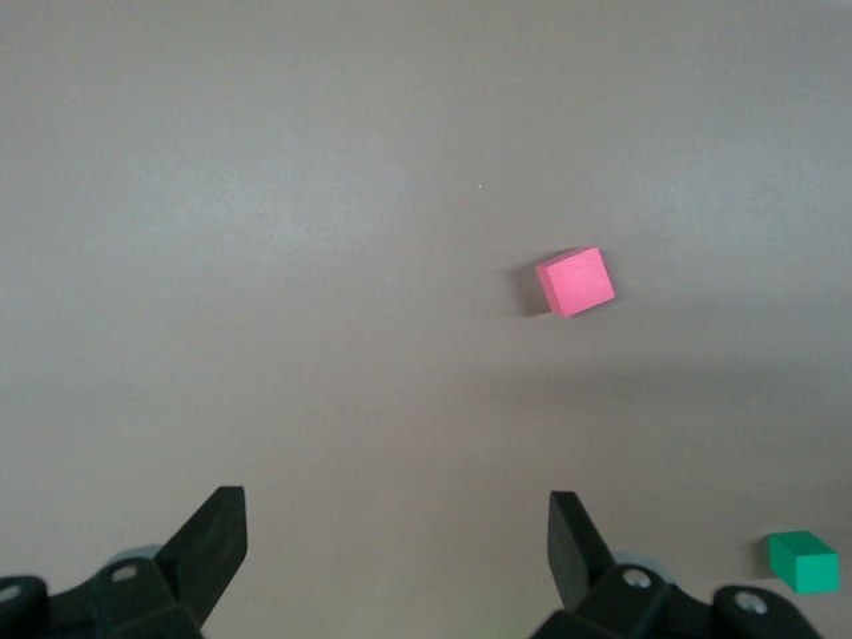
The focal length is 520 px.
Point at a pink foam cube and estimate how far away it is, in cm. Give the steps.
Pixel: (575, 278)
Endpoints: (546, 292), (604, 270)
Size in pixels = sqrt((604 - 546)**2 + (292 - 270)**2) = 62 px
Actual size ~ 6.6 cm
Distance = focal length * actual size / size in pixels = 520 * 6.6 / 62 = 55.4 cm
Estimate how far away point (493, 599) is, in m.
0.673
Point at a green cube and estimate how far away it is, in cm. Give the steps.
Pixel: (803, 559)
Endpoints: (804, 531), (804, 593)
Size in pixels = 593 - 531 = 62 px
Actual size ~ 7.2 cm
Distance = focal length * actual size / size in pixels = 520 * 7.2 / 62 = 60.4 cm
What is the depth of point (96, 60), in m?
0.585
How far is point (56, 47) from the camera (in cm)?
58.4
